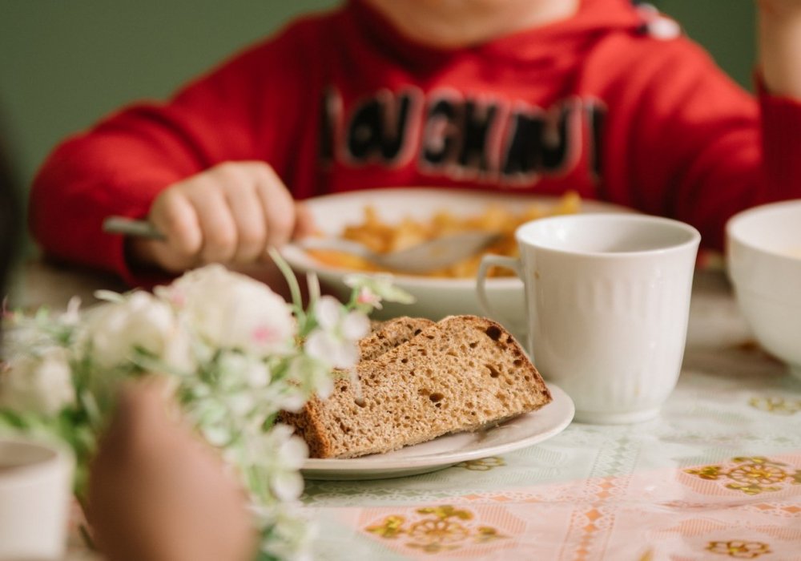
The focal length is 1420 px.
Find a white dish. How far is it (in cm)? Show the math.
Location: (421, 209)
Opposite edges: (287, 248), (628, 209)
Size in the image = sqrt((628 - 287)**2 + (248 - 209)**2) = 343 px
Actual size ~ 20.1 cm
Distance from the camera = focal length * actual size / size in the image = 1420 * 20.1 / 343 = 83.2 cm
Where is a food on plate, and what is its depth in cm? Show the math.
Location: (437, 228)
Opposite edges: (310, 252), (579, 209)
Size in the image = sqrt((579 - 310)**2 + (252 - 209)**2) = 272 px
Actual size ~ 14.9 cm
Distance from the camera = focal length * actual size / size in the image = 1420 * 14.9 / 272 = 77.8 cm
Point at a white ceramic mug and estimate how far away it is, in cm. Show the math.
Location: (605, 308)
Opposite edges: (577, 215), (638, 420)
Size in the image = sqrt((638 - 577)**2 + (420 - 215)**2) = 214 px
Actual size ~ 9.0 cm
Distance from the camera = focal length * actual size / size in the image = 1420 * 9.0 / 214 = 59.7 cm
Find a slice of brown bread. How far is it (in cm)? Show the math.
Location: (424, 390)
Opposite edges: (296, 431), (527, 359)
Size in the image = sqrt((527 - 296)**2 + (431 - 359)**2) = 242 px
Actual size ~ 9.7 cm
Distance from the camera = focal length * actual size / size in the image = 1420 * 9.7 / 242 = 56.9 cm
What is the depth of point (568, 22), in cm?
97.7
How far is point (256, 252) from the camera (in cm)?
76.0
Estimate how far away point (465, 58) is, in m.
0.99
